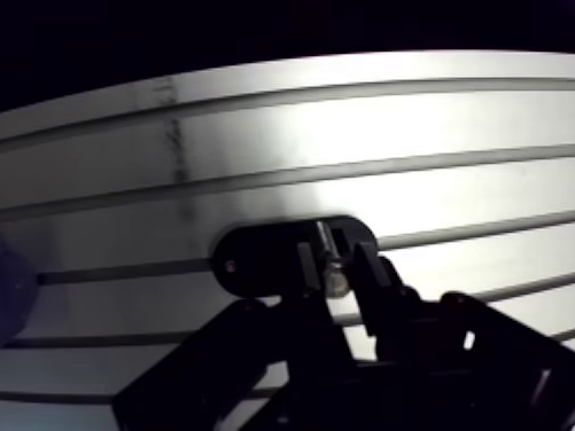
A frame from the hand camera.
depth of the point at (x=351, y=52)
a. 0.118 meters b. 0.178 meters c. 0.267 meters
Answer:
c. 0.267 meters
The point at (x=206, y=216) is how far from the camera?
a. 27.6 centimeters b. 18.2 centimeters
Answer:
a. 27.6 centimeters
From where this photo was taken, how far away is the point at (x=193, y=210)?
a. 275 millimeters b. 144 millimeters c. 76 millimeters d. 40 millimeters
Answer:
a. 275 millimeters
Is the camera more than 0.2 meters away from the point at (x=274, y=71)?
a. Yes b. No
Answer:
a. Yes
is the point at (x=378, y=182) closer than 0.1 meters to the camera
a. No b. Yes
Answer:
a. No
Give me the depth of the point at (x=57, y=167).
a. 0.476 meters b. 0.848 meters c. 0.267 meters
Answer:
c. 0.267 meters
